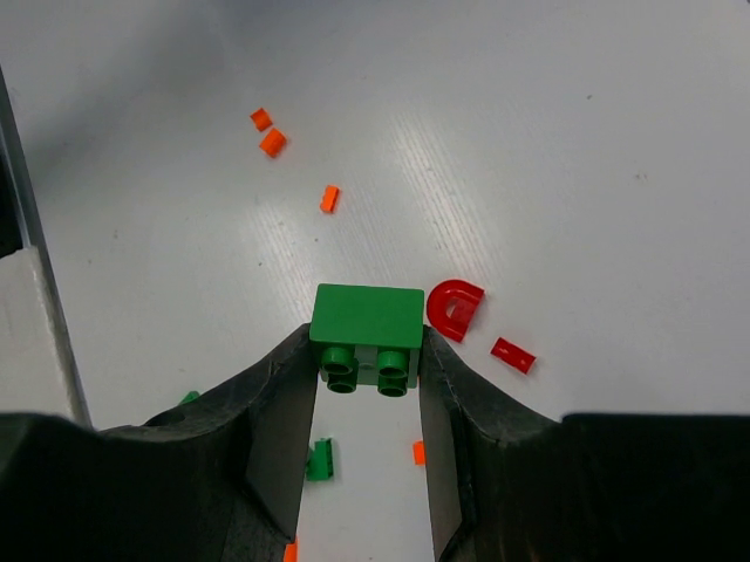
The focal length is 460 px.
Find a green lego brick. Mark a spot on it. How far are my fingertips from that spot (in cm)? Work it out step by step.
Where the fingertips would meet: pixel (367, 336), depth ≈ 14.9 cm
Green lego brick: pixel (319, 471), depth ≈ 37.7 cm
Ahead = object depth - fingertip depth = 37.7 - 14.9 = 22.8 cm
Right of the fingertips ≈ -4.8 cm
Down from the fingertips ≈ 14.0 cm
Straight-line distance = sqrt(ahead^2 + right^2 + down^2) = sqrt(22.8^2 + (-4.8)^2 + 14.0^2) = 27.2 cm
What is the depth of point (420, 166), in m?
0.416
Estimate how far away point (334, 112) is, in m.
0.443
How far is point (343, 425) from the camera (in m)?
0.395
